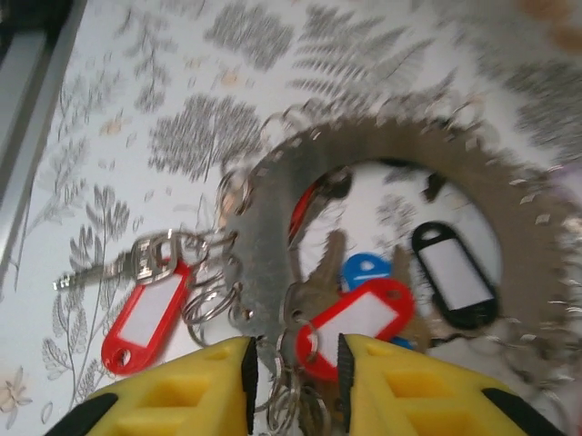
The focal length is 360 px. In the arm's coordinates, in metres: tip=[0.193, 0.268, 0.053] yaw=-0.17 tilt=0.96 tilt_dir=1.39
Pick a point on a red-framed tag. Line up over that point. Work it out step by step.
Red-framed tag: pixel (356, 320)
Going straight down, the gripper lands at: (296, 369)
Offset right in the image: about 0.022 m
Offset up in the image: about 0.016 m
Image right, in the arm's axes = (cos(yaw), sin(yaw)) = (cos(-0.17), sin(-0.17)) = (0.986, -0.169)
Image up, in the arm's axes = (-sin(yaw), cos(yaw)) = (0.169, 0.986)
Move = offset right * image right + offset up * image up = 0.022 * (0.986, -0.169) + 0.016 * (0.169, 0.986) = (0.024, 0.012) m
Target = tip + move = (0.193, 0.268) + (0.024, 0.012) = (0.217, 0.280) m
Length of the move = sqrt(0.024^2 + 0.012^2) = 0.027 m
Lined up to begin with (within 0.02 m)? 0.027 >= 0.02, so no
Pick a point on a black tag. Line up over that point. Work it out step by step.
Black tag: pixel (455, 272)
Going straight down, the gripper lands at: (296, 369)
Offset right in the image: about 0.065 m
Offset up in the image: about 0.035 m
Image right, in the arm's axes = (cos(yaw), sin(yaw)) = (cos(-0.17), sin(-0.17)) = (0.986, -0.169)
Image up, in the arm's axes = (-sin(yaw), cos(yaw)) = (0.169, 0.986)
Move = offset right * image right + offset up * image up = 0.065 * (0.986, -0.169) + 0.035 * (0.169, 0.986) = (0.070, 0.024) m
Target = tip + move = (0.193, 0.268) + (0.070, 0.024) = (0.263, 0.292) m
Length of the move = sqrt(0.070^2 + 0.024^2) = 0.074 m
Lined up to begin with (within 0.02 m)? 0.074 >= 0.02, so no
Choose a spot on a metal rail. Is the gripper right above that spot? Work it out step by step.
Metal rail: pixel (27, 118)
Going straight down, the gripper lands at: (296, 369)
Offset right in the image: about -0.150 m
Offset up in the image: about 0.137 m
Image right, in the arm's axes = (cos(yaw), sin(yaw)) = (cos(-0.17), sin(-0.17)) = (0.986, -0.169)
Image up, in the arm's axes = (-sin(yaw), cos(yaw)) = (0.169, 0.986)
Move = offset right * image right + offset up * image up = -0.150 * (0.986, -0.169) + 0.137 * (0.169, 0.986) = (-0.125, 0.160) m
Target = tip + move = (0.193, 0.268) + (-0.125, 0.160) = (0.068, 0.428) m
Length of the move = sqrt((-0.125)^2 + 0.160^2) = 0.203 m
Lined up (within 0.02 m)? 0.203 >= 0.02, so no
